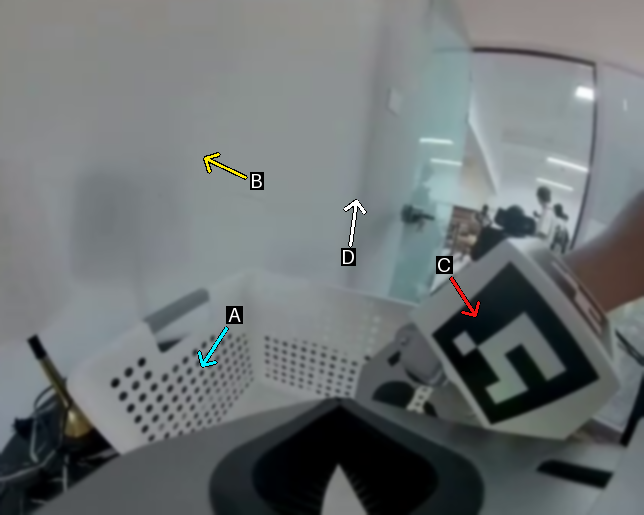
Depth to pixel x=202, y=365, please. 0.23 m
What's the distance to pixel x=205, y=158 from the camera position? 0.45 m
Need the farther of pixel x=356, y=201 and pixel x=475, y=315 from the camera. pixel x=356, y=201
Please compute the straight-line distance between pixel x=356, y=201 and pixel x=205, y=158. 0.54 m
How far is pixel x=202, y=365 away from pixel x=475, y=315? 0.28 m
